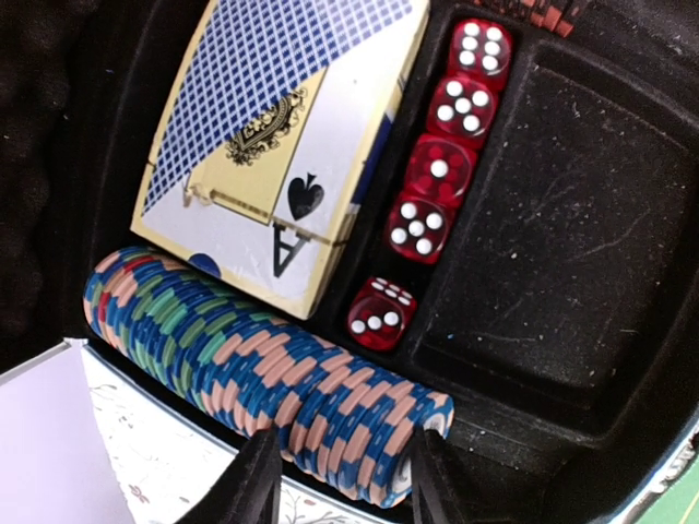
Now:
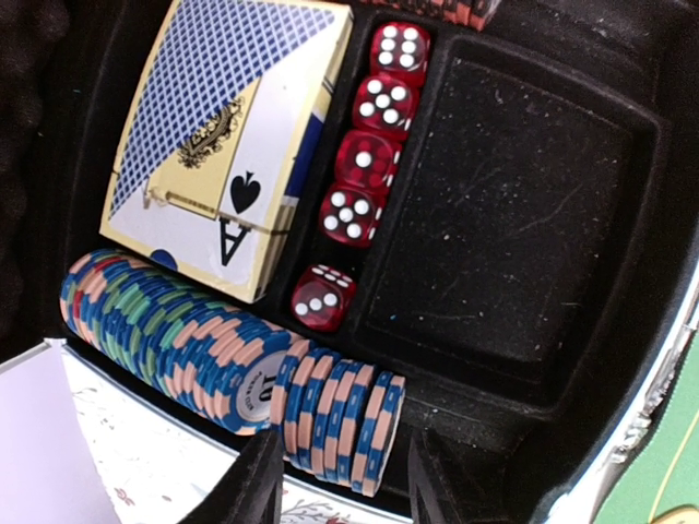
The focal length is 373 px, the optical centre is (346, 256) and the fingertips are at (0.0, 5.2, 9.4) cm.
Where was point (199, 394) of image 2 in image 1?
[240, 414]
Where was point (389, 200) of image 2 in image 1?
[460, 214]
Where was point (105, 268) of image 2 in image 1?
[136, 268]
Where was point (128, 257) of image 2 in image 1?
[161, 256]
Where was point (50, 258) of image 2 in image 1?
[74, 254]
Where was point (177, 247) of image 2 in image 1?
[222, 252]
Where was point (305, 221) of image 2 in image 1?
[367, 230]
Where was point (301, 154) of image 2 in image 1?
[371, 158]
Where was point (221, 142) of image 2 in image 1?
[278, 138]
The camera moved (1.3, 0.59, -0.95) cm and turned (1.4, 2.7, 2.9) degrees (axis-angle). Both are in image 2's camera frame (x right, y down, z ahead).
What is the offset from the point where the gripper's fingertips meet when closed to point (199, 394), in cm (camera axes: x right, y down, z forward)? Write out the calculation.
Same point in image 1: (240, 414)
Lens distortion: large, but it mostly cancels out here
Corrected for the turn = (240, 414) rotated by (-1.4, -2.7, -2.9) degrees = (228, 433)
Shift in y = 433 - 394 = 39 px
Pixels from centre = 433 - 256 = 177 px
Depth = (focal length · move down - pixels from centre · move ahead) / shift = (373 · 0.59 - 177 · (-0.95)) / 39 = (220.07 - (-168.15)) / 39 = 388.22 / 39 = 10.0 cm
Right of the camera ≈ -4.4 cm
Down from the camera ≈ 4.1 cm
From the fingertips = (right, down, depth) - fingertips = (-4.4, 4.1, 10.0) - (0.0, 5.2, 9.4) = (-4.4, -1.1, 0.6) cm
Would the fingertips close on that exact spot? maybe
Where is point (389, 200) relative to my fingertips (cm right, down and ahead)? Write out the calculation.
Same point in image 1: (460, 214)
Lens distortion: small
Corrected for the turn = (460, 214) rotated by (-1.4, -2.7, -2.9) degrees = (439, 219)
Shift in x = 439 - 389 = 50 px
Pixels from centre = 439 - 346 = 93 px
Depth = (focal length · move right - pixels from centre · move ahead) / shift = (373 · 1.3 - 93 · (-0.95)) / 50 = (484.9 - (-88.35)) / 50 = 573.25 / 50 = 11.5 cm
Right of the camera = (x - centre x) · depth / focal length = (389 - 346) · 11.5 / 373 = 1.3 cm
Down from the camera = (y - centre y) · depth / focal length = (200 - 256) · 11.5 / 373 = -1.7 cm
From the fingertips = (right, down, depth) - fingertips = (1.3, -1.7, 11.5) - (0.0, 5.2, 9.4) = (1.3, -6.9, 2.1) cm
Would the fingertips close on that exact spot? no
